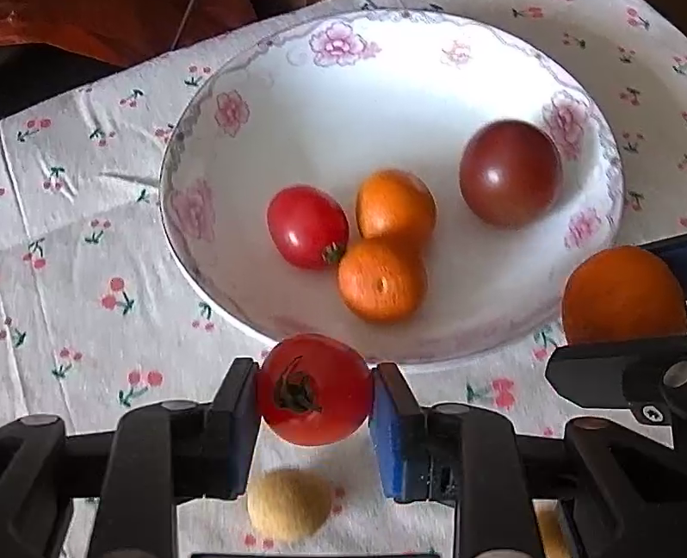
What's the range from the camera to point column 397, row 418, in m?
0.121 meters
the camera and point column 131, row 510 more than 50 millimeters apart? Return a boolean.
true
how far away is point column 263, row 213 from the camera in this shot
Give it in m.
0.263 meters
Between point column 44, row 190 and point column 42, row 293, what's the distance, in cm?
5.5 centimeters
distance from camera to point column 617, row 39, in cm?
31.9 centimeters
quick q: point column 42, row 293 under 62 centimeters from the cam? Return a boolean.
true
